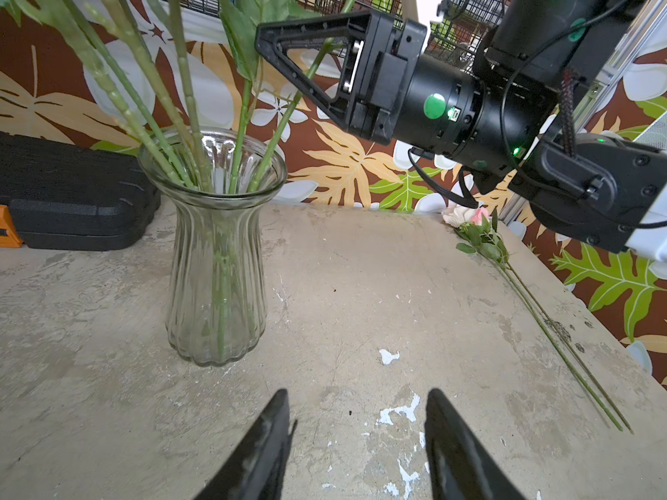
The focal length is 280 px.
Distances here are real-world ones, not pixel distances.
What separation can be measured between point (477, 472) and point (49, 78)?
59.0cm

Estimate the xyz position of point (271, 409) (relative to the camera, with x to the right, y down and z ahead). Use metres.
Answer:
(-0.018, 0.044, 0.085)

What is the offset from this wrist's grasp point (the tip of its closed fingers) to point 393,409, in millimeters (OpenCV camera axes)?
(64, 129, 236)

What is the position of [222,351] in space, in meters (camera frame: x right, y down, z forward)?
(-0.114, 0.100, 0.306)

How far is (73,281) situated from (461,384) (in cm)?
49.7

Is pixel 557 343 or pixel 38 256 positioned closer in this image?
pixel 38 256

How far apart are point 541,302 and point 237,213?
631 millimetres

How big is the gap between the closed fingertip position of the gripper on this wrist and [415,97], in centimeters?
17.4

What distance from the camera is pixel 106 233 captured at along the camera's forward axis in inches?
14.60

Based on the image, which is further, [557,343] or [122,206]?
[557,343]

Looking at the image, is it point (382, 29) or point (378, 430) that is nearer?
point (382, 29)

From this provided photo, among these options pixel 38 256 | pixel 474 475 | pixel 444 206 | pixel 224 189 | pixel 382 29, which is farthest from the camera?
pixel 444 206

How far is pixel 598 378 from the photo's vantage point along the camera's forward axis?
1.462 ft

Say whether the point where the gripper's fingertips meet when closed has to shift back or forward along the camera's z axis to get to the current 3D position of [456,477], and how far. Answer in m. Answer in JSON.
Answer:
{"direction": "back", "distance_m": 0.029}

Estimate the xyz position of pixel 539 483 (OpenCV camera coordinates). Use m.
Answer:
(0.242, 0.256, 0.308)

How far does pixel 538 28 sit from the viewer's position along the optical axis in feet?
0.495

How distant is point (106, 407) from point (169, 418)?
5.4 cm

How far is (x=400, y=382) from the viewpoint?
35.7 centimetres

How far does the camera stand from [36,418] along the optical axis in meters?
0.260

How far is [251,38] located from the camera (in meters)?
0.196

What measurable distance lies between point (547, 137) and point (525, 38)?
56mm

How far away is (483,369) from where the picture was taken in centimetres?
40.2

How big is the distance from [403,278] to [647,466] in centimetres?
41.7

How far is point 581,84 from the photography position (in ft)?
0.505

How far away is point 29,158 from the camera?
1.246 ft

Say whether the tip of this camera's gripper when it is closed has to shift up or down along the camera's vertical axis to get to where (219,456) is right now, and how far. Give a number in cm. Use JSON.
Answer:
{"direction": "down", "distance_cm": 12.6}

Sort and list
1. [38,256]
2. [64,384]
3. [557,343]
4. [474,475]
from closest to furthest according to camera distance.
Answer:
[474,475]
[64,384]
[38,256]
[557,343]
